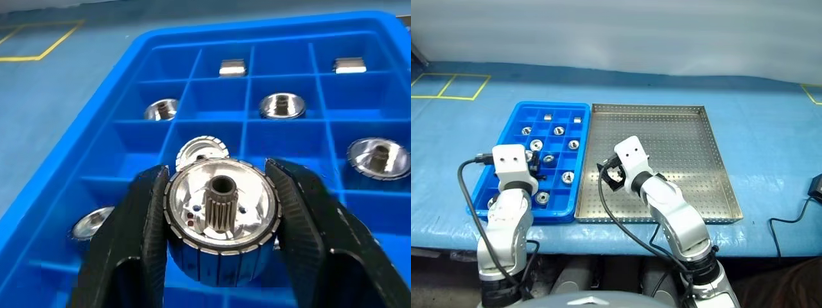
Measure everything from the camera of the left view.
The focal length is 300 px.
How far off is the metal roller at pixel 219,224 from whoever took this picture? About 3.2 in
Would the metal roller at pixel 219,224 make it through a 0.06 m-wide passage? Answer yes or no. Yes
